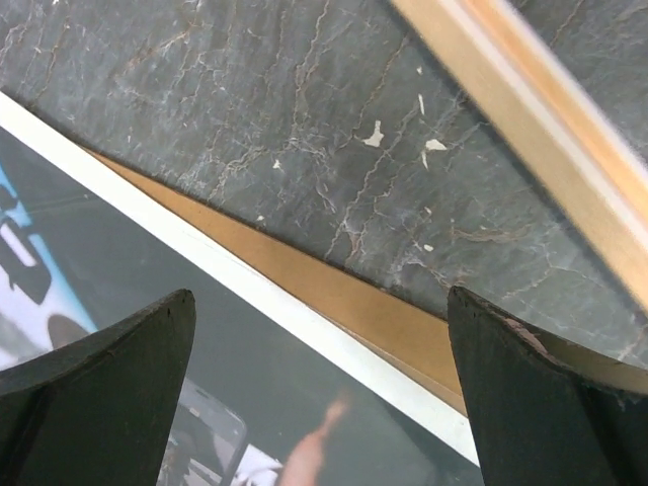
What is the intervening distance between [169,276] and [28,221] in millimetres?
97

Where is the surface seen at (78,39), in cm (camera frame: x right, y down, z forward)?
(-12.4, -10.3, 22.0)

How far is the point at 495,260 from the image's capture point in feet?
0.58

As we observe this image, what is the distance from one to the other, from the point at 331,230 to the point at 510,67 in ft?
0.32

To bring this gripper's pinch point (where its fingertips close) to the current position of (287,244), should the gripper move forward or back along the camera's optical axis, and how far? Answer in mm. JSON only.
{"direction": "forward", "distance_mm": 55}

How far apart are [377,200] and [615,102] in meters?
0.09

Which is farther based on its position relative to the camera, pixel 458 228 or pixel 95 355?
pixel 458 228

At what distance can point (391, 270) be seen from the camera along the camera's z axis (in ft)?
0.63

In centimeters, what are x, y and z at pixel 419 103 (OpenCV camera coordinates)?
(3.9, -5.6, 17.7)

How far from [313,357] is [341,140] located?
102 mm

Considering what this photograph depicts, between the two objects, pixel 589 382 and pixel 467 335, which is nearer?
pixel 589 382

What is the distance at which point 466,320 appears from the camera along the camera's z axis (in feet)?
0.42

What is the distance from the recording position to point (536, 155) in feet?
0.55

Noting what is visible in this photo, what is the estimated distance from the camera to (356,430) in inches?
8.19

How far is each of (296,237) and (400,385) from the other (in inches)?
3.23

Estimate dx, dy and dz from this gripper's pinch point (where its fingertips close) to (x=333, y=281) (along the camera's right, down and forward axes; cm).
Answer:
(0.6, -0.1, 5.0)

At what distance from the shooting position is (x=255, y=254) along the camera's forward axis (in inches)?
8.21

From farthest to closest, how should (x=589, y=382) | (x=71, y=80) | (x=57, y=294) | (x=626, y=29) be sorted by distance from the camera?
(x=57, y=294)
(x=71, y=80)
(x=626, y=29)
(x=589, y=382)

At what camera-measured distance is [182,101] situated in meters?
0.21

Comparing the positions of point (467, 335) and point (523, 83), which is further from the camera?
point (523, 83)

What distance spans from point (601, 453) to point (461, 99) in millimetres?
138

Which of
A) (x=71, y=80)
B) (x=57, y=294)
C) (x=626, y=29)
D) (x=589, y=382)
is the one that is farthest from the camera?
(x=57, y=294)

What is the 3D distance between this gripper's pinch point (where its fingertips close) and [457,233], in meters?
0.07

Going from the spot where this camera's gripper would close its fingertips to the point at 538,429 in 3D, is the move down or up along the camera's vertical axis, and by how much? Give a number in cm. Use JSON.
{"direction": "down", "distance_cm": 1.8}

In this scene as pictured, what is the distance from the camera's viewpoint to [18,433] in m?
0.06

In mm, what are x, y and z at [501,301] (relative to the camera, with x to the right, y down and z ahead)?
(73, 24, 180)

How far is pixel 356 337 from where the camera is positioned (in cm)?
20.1
